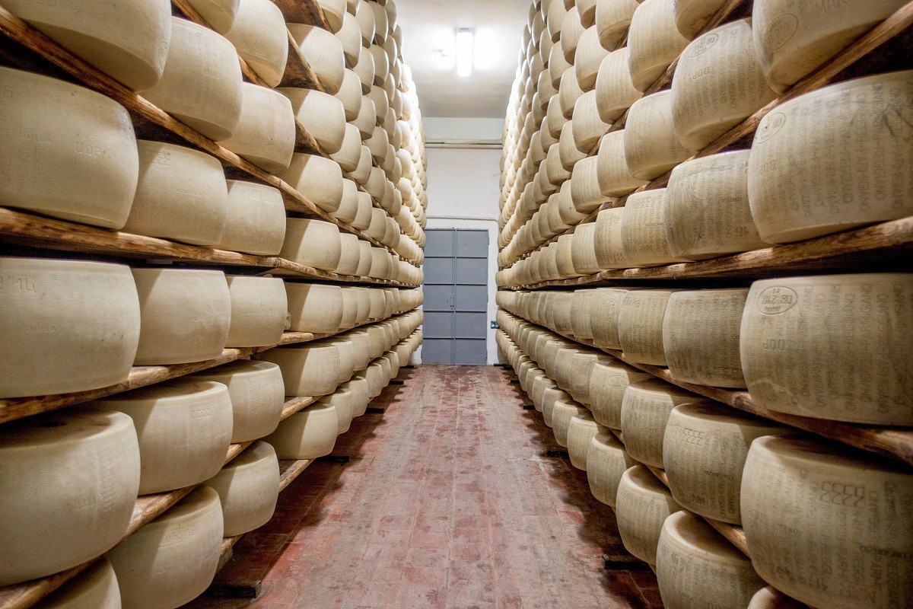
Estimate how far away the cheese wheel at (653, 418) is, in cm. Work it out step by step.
Endpoints: (675, 385), (633, 458)
Physical size ~ 24.6 cm
Size in the image = sqrt((675 - 633)**2 + (458 - 385)**2) = 84 px
Focal length ~ 560 px
Depth = focal length * physical size / size in the image = 560 * 24.6 / 84 = 164.0 cm
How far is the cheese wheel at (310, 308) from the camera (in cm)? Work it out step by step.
Endpoints: (287, 308), (342, 308)
Physical size ~ 24.1 cm
Size in the image = 342 - 287 = 55 px
Depth = focal length * physical size / size in the image = 560 * 24.1 / 55 = 245.4 cm
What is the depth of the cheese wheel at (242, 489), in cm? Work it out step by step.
Endpoints: (236, 457), (261, 526)
Physical size ~ 22.9 cm
Size in the image = sqrt((261 - 236)**2 + (526 - 457)**2) = 73 px
Depth = focal length * physical size / size in the image = 560 * 22.9 / 73 = 175.7 cm
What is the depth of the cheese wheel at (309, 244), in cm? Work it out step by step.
Endpoints: (284, 237), (340, 249)
Physical size ~ 24.4 cm
Size in the image = sqrt((340 - 284)**2 + (249 - 237)**2) = 57 px
Depth = focal length * physical size / size in the image = 560 * 24.4 / 57 = 239.7 cm
